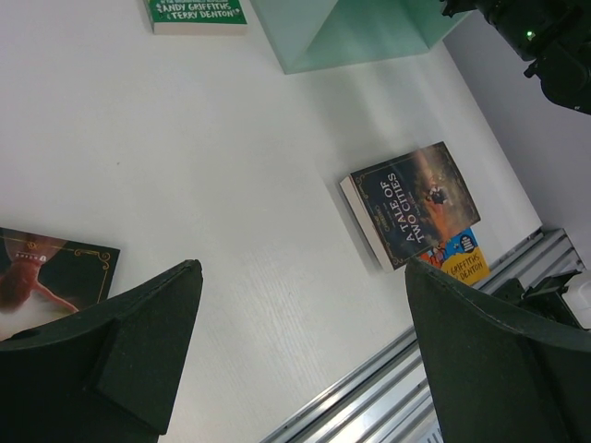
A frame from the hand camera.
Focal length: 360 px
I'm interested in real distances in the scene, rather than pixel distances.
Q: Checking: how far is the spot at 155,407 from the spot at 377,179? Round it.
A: ~45 centimetres
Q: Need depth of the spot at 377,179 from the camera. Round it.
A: ~52 centimetres
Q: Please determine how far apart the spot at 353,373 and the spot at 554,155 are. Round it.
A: ~59 centimetres
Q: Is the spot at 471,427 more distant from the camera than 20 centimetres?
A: no
